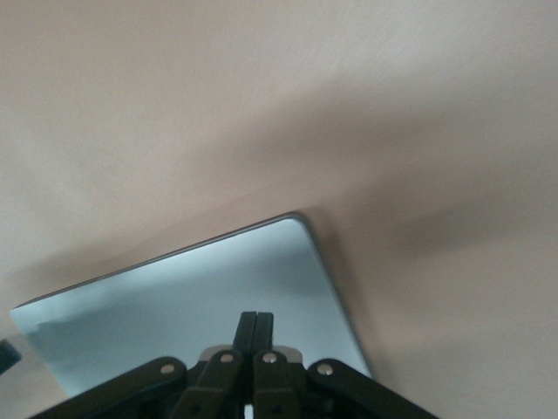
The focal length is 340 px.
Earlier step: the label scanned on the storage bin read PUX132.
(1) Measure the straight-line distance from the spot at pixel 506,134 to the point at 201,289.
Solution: Around 214 millimeters
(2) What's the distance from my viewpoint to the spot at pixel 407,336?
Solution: Around 228 millimeters
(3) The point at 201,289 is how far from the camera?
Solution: Around 249 millimeters
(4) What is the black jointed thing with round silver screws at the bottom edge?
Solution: It is the gripper.
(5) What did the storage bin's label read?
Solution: PUX132
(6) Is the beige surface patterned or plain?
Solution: It is plain, with only soft shadows across it.
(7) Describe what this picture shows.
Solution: A black gripper is in front of a flat, pale blue-grey slab with a rounded corner and a dark edge, set against a plain beige surface with soft shadows.
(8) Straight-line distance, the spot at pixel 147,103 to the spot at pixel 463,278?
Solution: Around 227 millimeters
